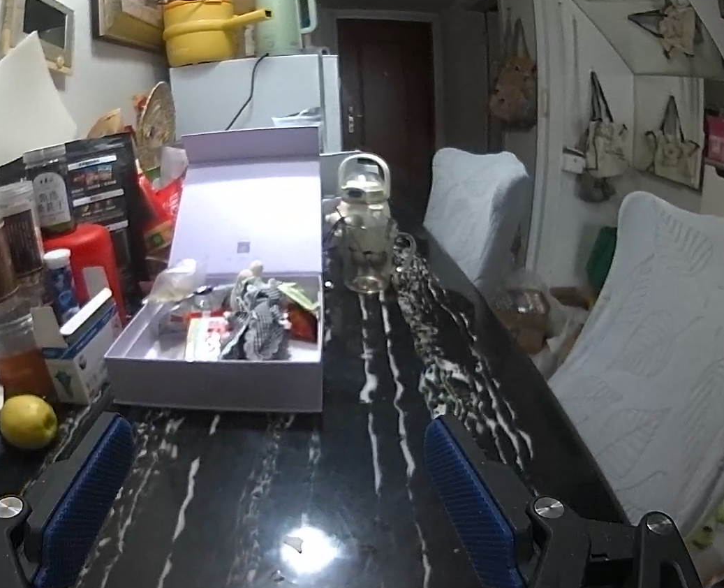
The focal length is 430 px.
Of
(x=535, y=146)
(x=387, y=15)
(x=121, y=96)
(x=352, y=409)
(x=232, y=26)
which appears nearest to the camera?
(x=352, y=409)

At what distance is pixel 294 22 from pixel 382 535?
51.77 inches

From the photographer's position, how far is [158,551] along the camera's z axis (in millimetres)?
244

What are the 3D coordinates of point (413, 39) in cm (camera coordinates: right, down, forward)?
(60.6, -244.5, 365.0)

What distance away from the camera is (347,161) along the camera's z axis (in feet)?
2.51

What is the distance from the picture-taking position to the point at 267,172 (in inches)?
26.14

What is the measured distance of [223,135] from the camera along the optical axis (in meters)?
0.64

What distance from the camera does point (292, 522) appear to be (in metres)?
0.29

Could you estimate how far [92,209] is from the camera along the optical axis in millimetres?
527

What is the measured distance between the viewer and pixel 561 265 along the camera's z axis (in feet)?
7.31

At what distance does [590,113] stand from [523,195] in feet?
5.43

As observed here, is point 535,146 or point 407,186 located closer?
point 535,146

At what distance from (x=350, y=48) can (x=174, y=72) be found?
3.09 meters

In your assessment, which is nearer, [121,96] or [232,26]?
[121,96]

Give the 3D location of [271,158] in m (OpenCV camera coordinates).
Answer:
(-0.144, -0.227, 0.678)

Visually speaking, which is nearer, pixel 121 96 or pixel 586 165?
pixel 121 96

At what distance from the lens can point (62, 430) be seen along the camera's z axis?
34.1 centimetres

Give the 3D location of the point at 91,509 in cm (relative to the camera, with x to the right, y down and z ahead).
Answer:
(-6.2, 5.2, 7.8)

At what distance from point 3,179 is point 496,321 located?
2.388 feet

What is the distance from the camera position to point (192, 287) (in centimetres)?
51.7

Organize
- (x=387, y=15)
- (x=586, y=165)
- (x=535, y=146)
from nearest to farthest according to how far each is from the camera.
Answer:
(x=586, y=165)
(x=535, y=146)
(x=387, y=15)

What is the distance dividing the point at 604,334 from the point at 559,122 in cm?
166.6

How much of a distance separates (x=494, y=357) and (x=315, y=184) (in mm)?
371
